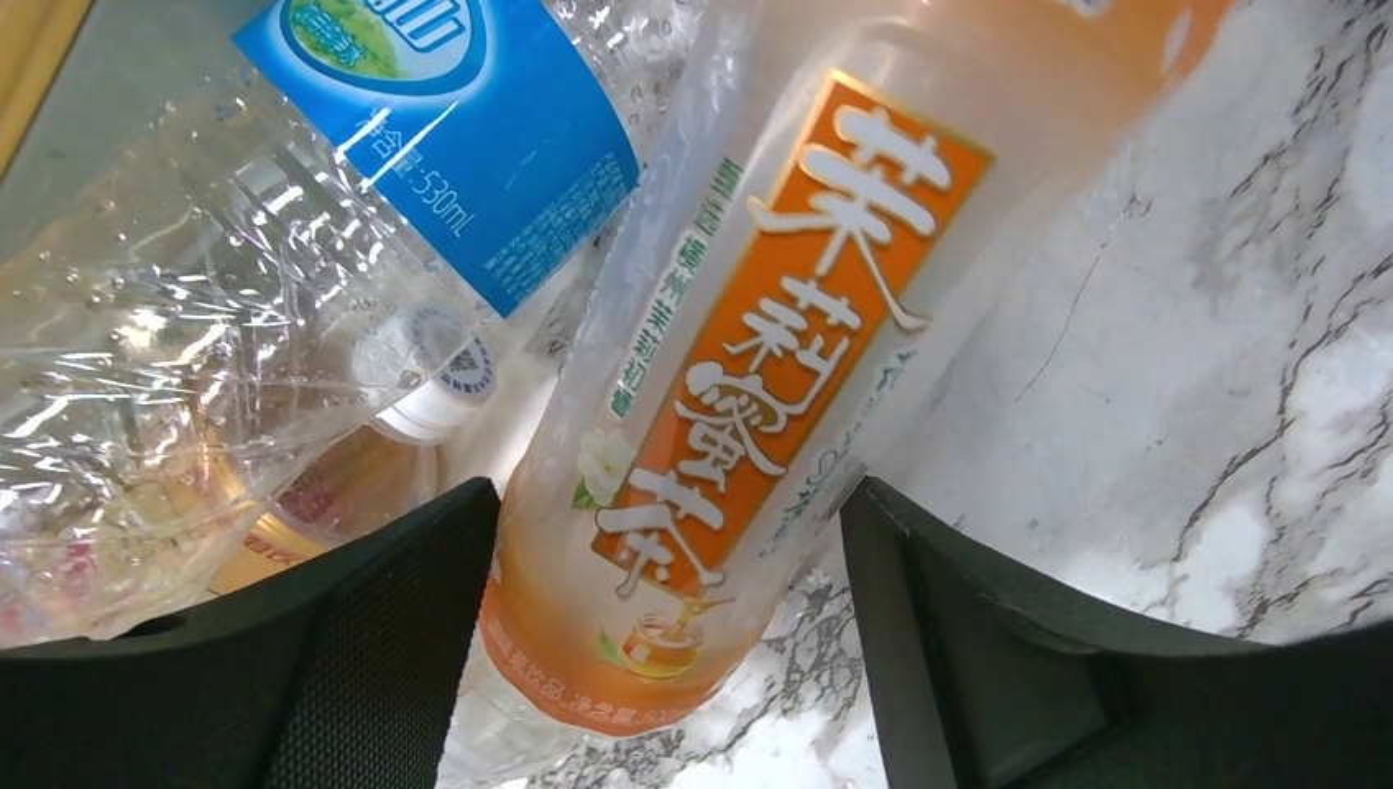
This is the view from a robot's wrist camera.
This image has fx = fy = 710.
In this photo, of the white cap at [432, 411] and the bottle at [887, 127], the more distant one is the white cap.
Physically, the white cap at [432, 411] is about 2.8 cm in length.
